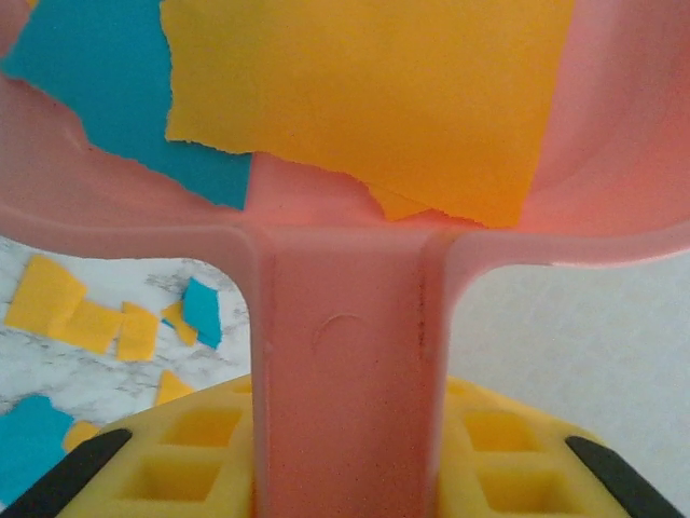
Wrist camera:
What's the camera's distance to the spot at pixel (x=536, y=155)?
8.3 centimeters or so.
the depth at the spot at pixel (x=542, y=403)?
72.4 centimeters.
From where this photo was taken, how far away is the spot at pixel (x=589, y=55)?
Estimated at 8.2 centimeters.
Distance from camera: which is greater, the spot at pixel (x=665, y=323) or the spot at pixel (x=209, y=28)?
Probably the spot at pixel (x=665, y=323).
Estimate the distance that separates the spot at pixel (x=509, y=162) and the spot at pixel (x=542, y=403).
Straight line: 76.3 centimeters.
